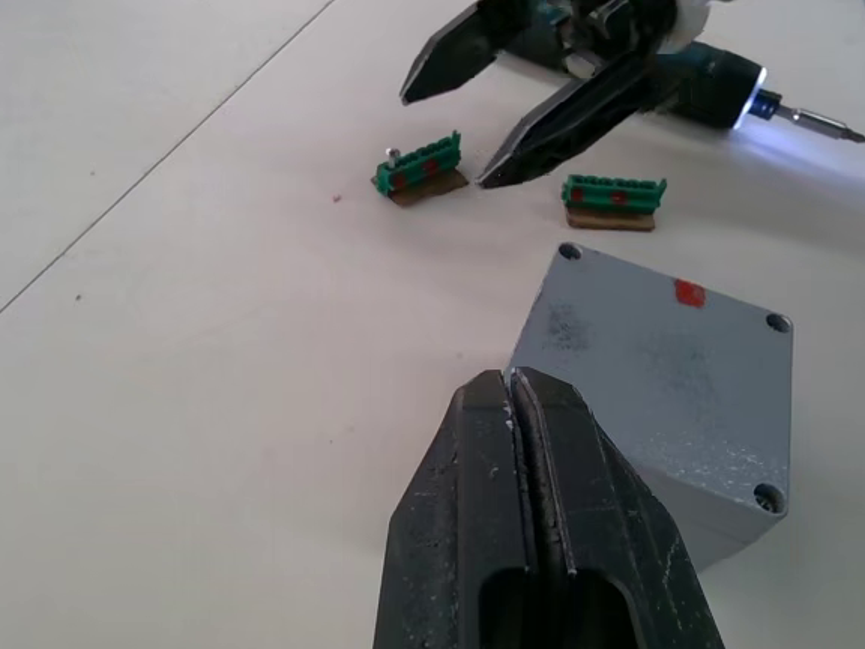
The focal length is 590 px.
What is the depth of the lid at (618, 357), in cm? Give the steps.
Real span ≈ 7.1 cm
Edges: (526, 324), (789, 420)
Span in the image = √((789 − 526)² + (420 − 324)²) = 280 px
Distance from the camera = focal length × real span / span in the image = 590 × 7.1 / 280 = 15.0 cm
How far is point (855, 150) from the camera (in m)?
0.323
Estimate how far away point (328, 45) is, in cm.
32.8
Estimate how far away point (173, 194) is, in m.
0.248
